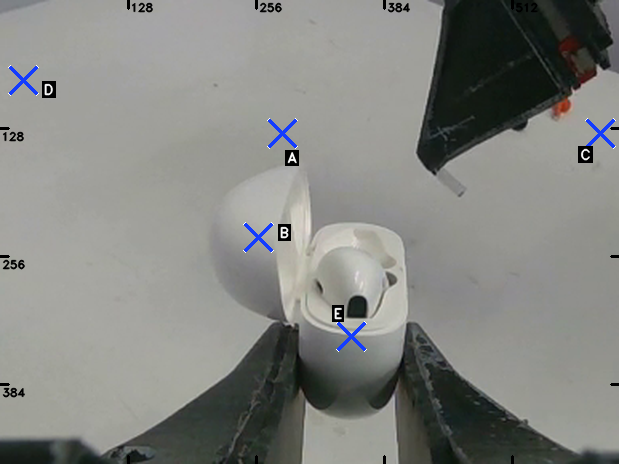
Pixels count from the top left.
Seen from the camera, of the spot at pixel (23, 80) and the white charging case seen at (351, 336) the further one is the spot at pixel (23, 80).
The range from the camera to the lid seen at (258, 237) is 11.6 cm.
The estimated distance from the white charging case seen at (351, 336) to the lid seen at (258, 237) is 2.5 cm.
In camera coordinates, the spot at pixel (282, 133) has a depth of 50.6 cm.
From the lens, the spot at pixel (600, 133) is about 55.5 cm away.
